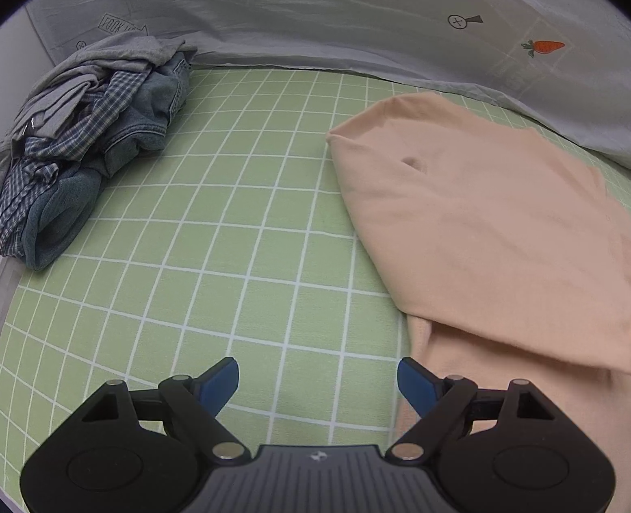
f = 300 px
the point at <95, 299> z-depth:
8.3 in
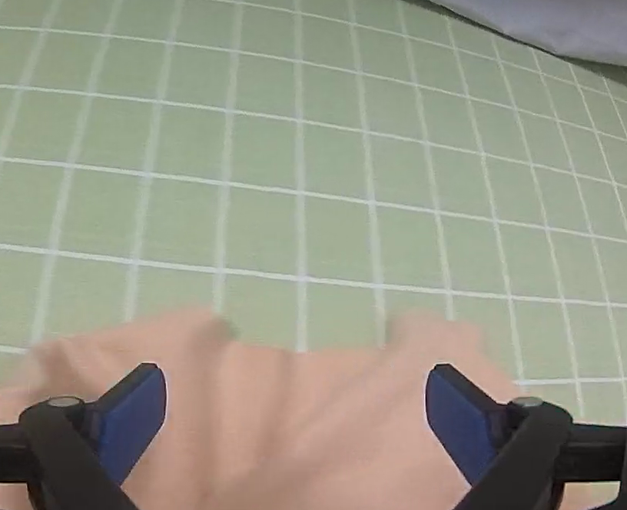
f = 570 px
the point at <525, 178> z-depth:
13.2 in
